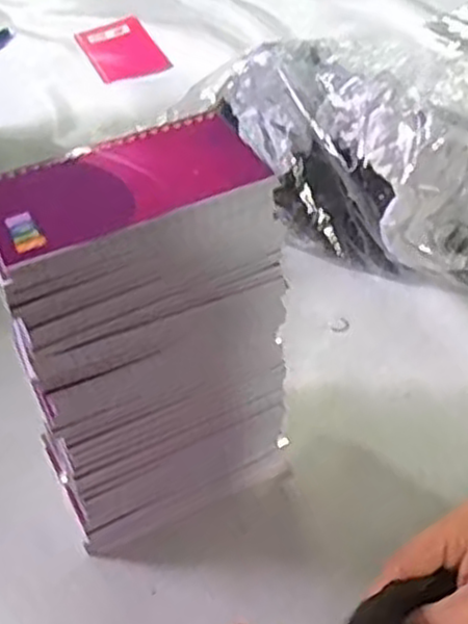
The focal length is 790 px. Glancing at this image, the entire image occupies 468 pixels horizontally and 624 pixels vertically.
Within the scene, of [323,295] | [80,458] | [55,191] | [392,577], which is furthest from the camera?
[323,295]

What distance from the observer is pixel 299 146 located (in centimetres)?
62.5

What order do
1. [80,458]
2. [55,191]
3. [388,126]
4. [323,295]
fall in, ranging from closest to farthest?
1. [55,191]
2. [80,458]
3. [388,126]
4. [323,295]

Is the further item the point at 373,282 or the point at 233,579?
the point at 373,282

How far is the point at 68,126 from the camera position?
2.811 ft

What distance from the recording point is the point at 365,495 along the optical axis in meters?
0.484

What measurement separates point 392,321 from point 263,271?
220mm

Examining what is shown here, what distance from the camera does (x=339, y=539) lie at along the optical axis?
0.468 m

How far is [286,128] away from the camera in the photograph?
62.4 cm

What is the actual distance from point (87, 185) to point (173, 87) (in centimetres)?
51.9

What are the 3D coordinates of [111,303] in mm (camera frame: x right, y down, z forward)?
(-57, -4, 374)

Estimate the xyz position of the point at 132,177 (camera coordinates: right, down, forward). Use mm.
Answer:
(-49, -65, 387)

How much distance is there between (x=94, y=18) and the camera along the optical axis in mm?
984

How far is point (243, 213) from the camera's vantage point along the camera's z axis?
14.74 inches

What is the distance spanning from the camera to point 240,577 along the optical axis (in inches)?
17.91

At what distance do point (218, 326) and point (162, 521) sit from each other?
139 mm

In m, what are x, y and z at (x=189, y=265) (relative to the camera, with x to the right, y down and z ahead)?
(-0.021, -0.022, 0.380)

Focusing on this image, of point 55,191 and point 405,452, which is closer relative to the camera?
point 55,191

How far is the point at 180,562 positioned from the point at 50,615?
7.9 cm

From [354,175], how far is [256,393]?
18.6 cm

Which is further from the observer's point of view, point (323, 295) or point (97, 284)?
point (323, 295)

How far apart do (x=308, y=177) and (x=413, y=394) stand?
19.3cm

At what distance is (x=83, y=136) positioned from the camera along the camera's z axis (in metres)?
0.844
